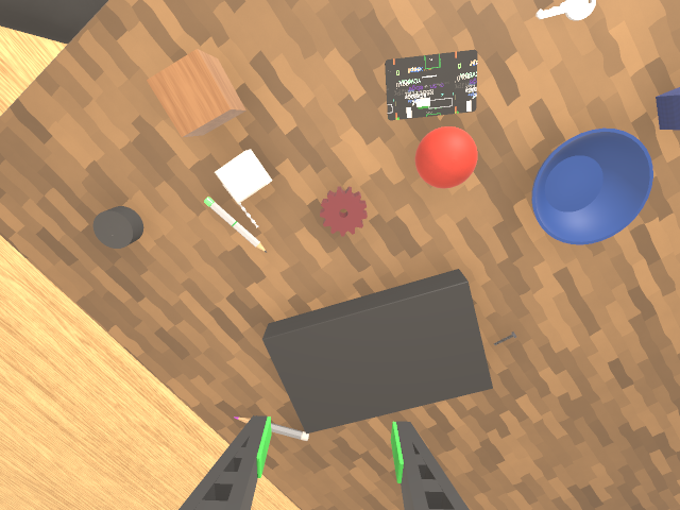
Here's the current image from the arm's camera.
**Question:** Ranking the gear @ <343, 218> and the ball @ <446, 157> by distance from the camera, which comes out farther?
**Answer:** The gear, I'd say.

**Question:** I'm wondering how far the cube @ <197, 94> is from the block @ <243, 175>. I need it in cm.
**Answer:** Straight line: 8.0 cm.

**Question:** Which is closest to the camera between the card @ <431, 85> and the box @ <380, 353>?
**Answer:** The card is nearer.

